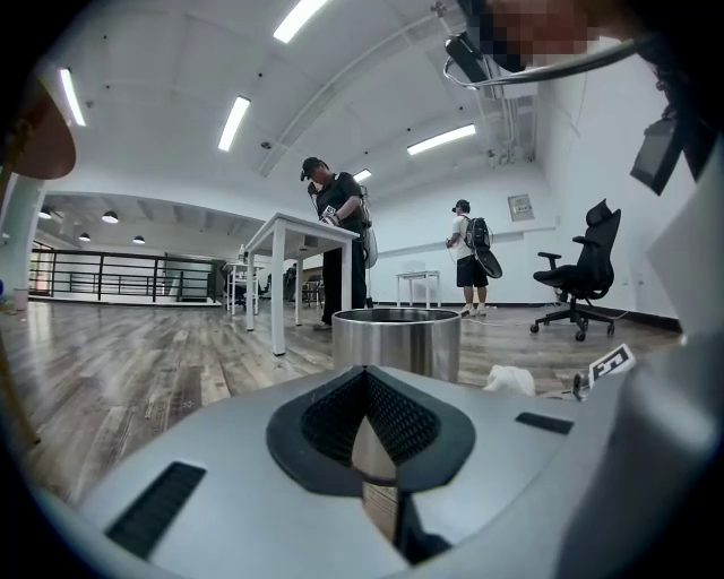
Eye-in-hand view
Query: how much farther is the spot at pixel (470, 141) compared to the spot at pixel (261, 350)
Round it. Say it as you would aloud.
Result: one hundred fifty-seven centimetres
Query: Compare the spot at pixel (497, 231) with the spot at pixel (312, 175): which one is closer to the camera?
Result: the spot at pixel (312, 175)
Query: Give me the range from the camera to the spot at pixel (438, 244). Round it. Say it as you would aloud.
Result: three hundred seventy-nine centimetres
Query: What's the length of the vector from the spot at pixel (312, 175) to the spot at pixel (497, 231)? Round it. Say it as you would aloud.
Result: three hundred fifty-seven centimetres
